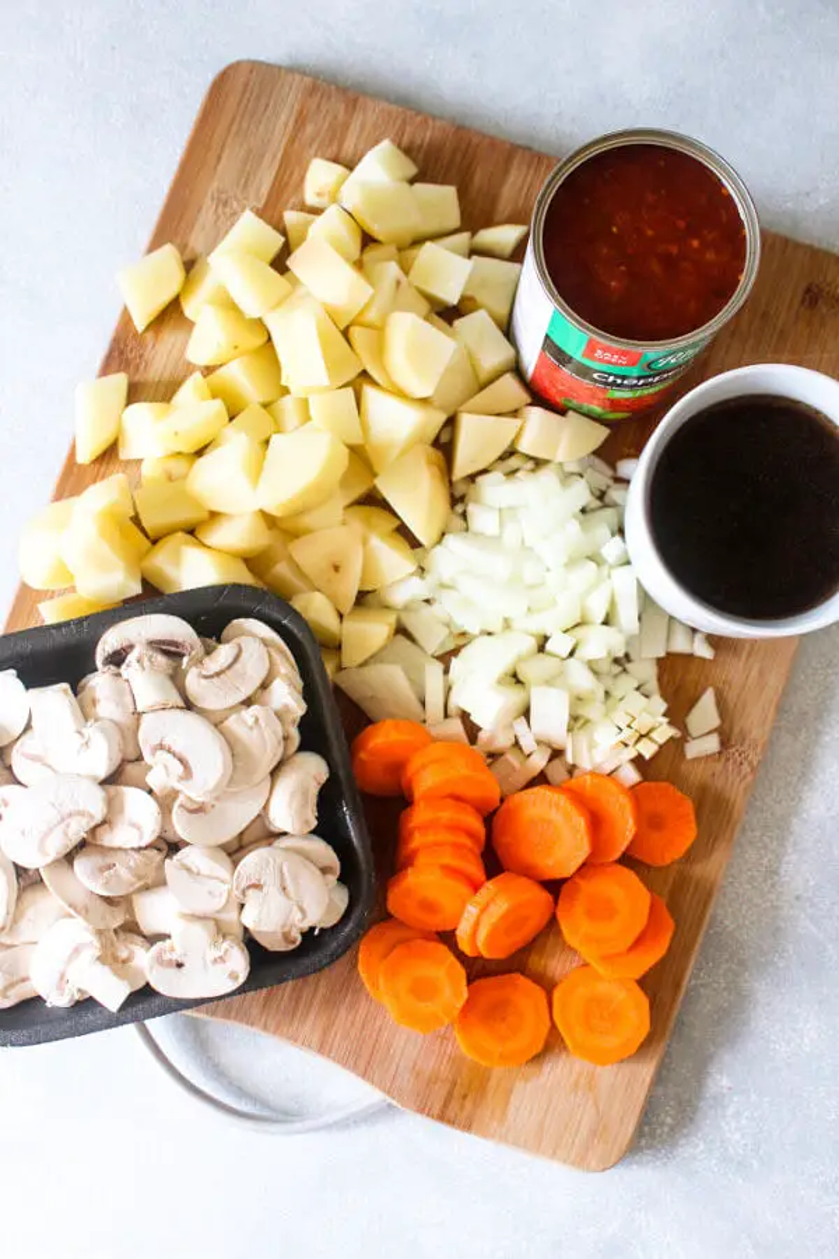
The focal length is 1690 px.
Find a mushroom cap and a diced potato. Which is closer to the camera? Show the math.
Mushroom cap: at (148, 637), depth ≈ 57.2 cm
Diced potato: at (418, 493), depth ≈ 63.1 cm
Depths: 57.2 < 63.1
Closer: mushroom cap
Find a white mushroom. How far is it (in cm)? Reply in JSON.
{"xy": [197, 961], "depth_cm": 56.4}
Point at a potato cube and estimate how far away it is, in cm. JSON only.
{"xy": [98, 414], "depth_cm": 63.9}
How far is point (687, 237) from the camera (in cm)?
58.0
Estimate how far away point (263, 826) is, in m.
0.585
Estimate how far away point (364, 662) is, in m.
0.645
